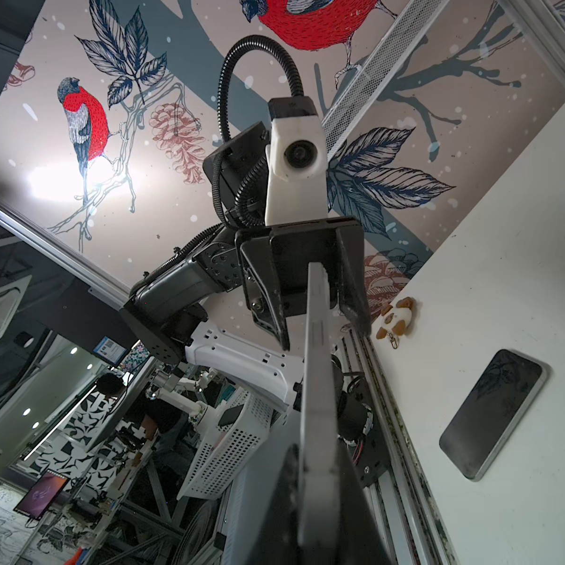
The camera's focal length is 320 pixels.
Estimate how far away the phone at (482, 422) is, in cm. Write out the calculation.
Real span ≈ 14.5 cm
Edge pixels: (455, 465), (526, 358)
Apparent span = √((526 - 455)² + (465 - 358)²) = 128 px
Distance = focal length · real span / apparent span = 320 · 14.5 / 128 = 36.2 cm
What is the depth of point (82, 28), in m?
0.650
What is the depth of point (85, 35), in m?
0.654
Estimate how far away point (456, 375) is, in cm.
46.6
